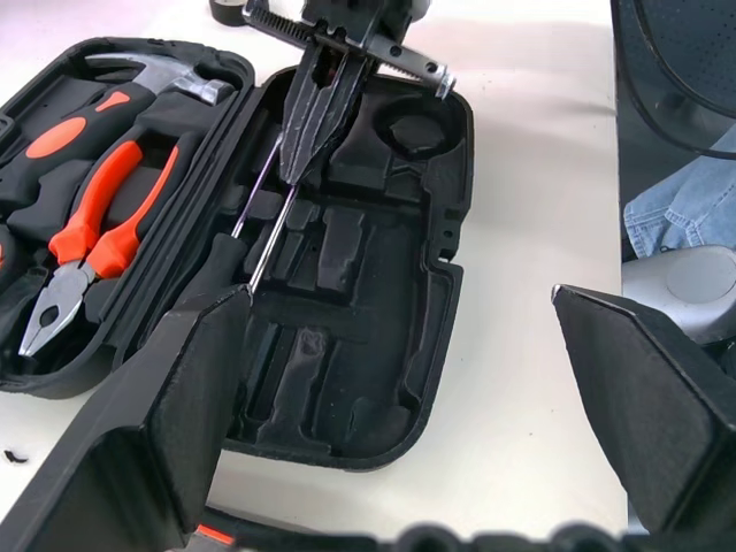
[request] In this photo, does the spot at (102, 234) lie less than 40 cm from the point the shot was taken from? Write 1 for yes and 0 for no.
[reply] 1
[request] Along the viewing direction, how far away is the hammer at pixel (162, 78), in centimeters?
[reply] 30.4 cm
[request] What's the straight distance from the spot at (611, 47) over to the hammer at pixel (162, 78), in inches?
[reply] 13.7 in
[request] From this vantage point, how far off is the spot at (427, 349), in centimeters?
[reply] 20.4 cm
